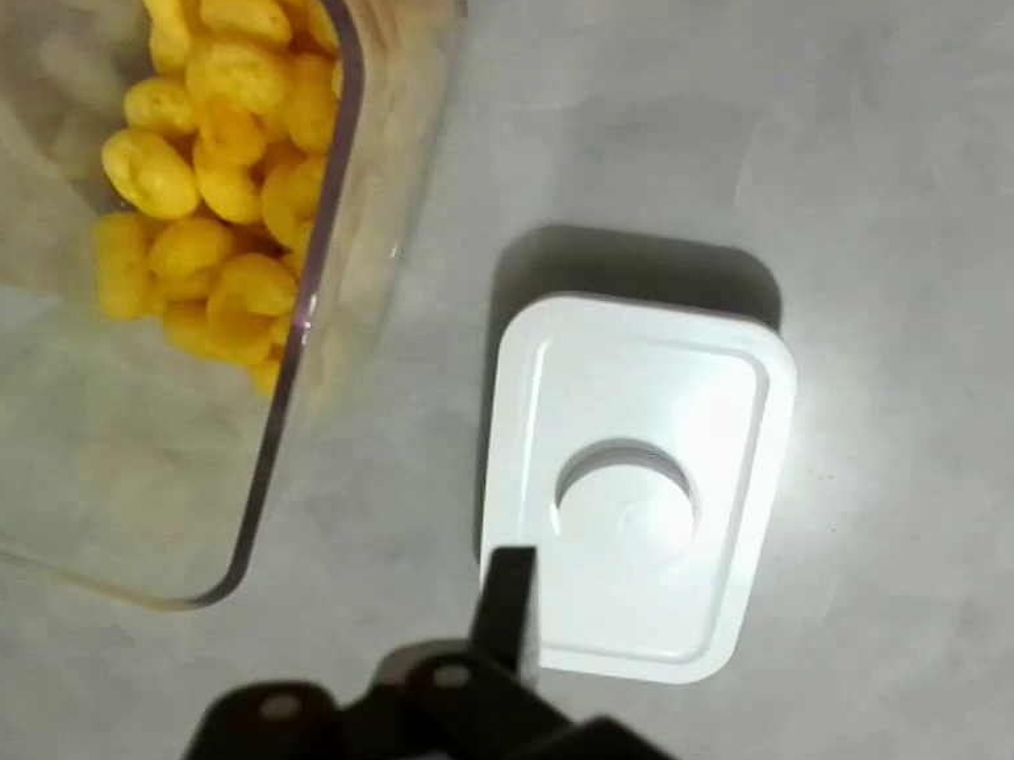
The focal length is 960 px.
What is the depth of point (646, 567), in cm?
35.9
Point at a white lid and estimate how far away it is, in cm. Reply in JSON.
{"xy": [646, 388], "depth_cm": 33.6}
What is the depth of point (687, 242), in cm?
34.3
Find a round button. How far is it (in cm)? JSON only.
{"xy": [622, 500], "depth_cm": 34.5}
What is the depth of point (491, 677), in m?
0.114
